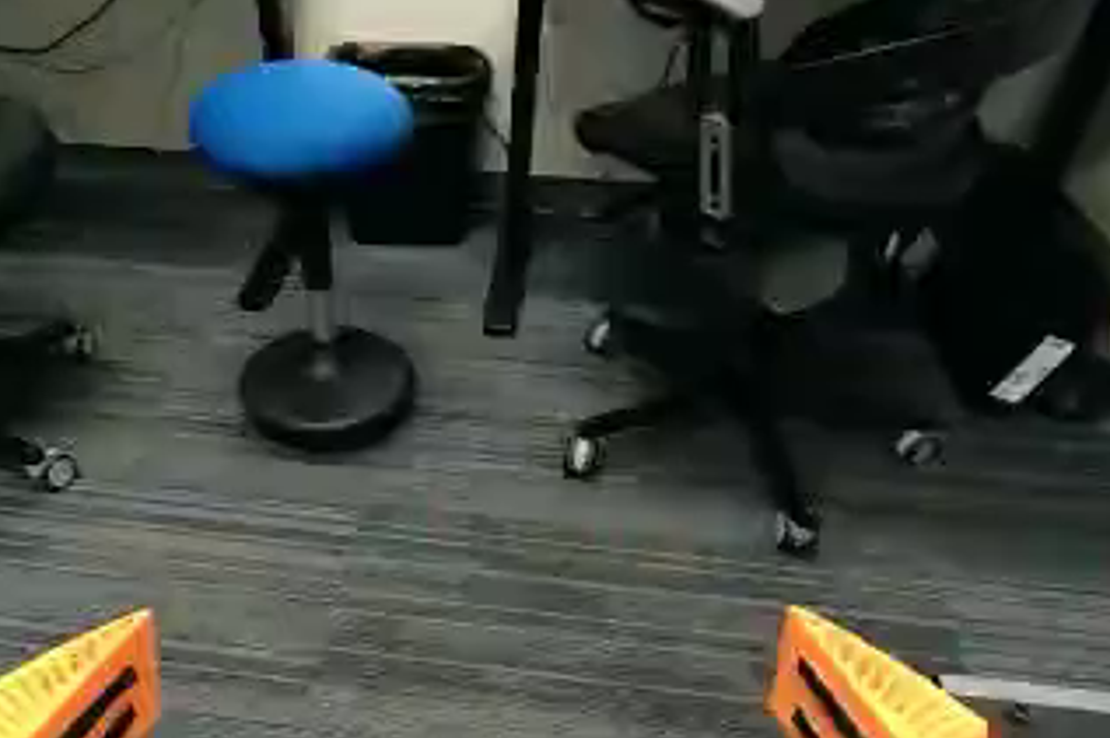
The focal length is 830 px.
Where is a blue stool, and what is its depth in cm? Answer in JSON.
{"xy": [292, 127], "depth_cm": 112.2}
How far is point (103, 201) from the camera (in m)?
2.220
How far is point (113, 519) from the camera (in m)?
1.372
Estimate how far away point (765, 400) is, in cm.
147.7
